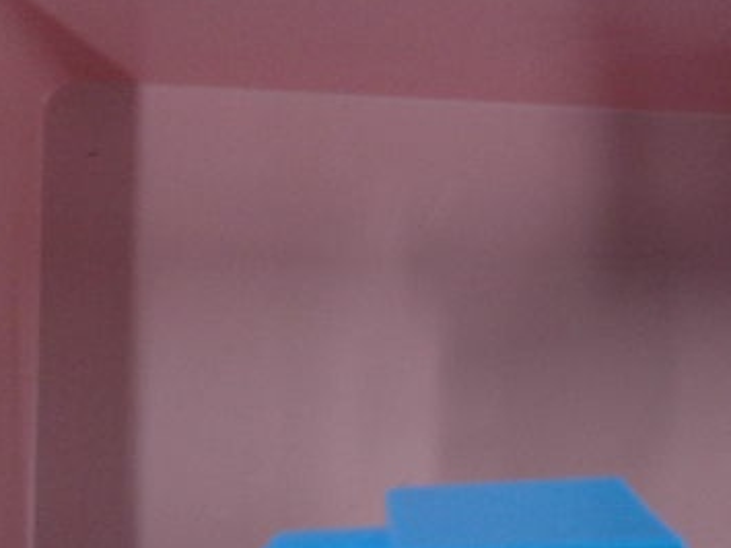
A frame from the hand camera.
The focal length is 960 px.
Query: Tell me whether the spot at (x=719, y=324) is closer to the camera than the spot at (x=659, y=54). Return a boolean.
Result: False
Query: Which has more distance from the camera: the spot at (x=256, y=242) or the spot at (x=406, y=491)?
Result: spot at (x=256, y=242)
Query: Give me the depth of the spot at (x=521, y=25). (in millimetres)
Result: 232
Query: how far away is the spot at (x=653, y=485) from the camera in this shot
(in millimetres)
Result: 283
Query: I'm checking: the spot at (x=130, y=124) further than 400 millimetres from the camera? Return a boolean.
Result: False
